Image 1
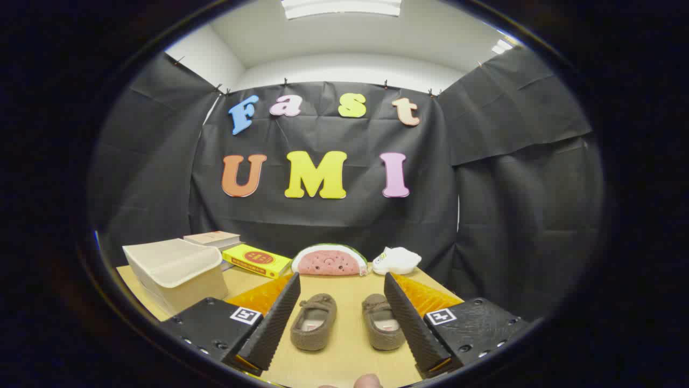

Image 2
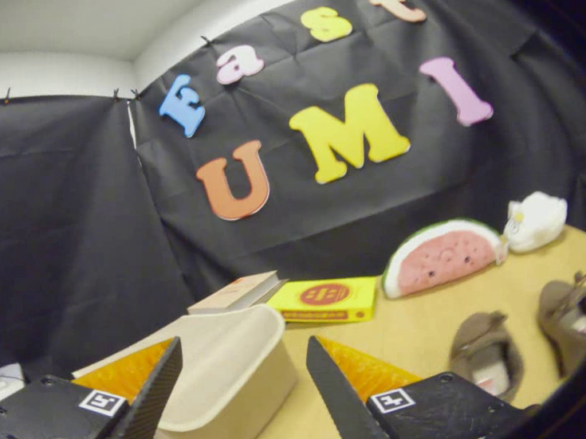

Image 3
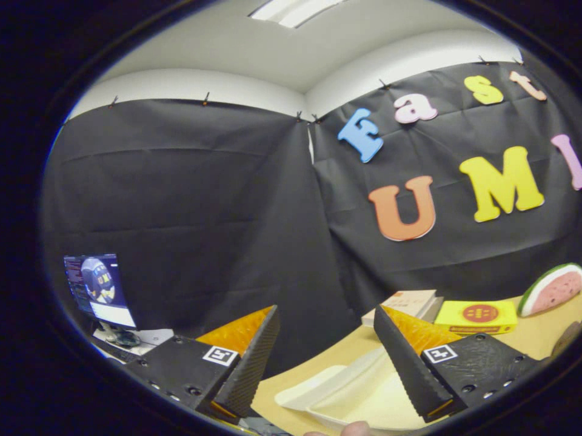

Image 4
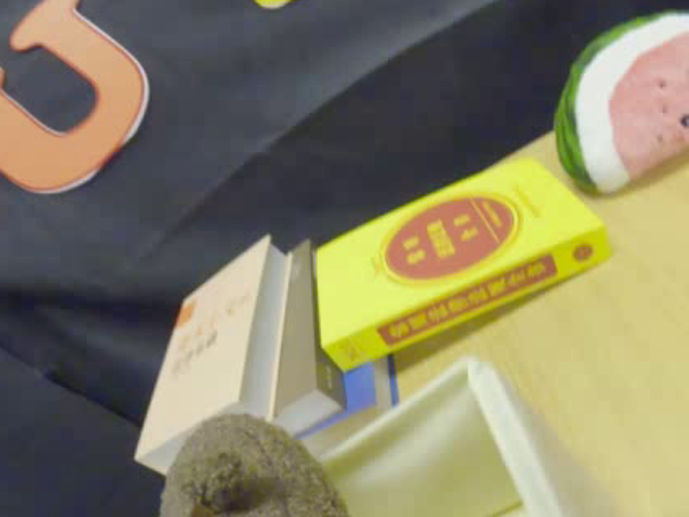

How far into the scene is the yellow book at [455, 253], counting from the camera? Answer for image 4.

47.8 centimeters

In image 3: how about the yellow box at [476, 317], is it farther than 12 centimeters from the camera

yes

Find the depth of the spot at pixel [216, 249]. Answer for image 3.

83.6 centimeters

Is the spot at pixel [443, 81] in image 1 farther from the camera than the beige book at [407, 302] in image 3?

yes

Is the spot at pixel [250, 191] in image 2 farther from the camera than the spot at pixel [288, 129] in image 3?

no

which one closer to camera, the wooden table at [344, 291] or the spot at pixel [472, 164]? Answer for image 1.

the wooden table at [344, 291]

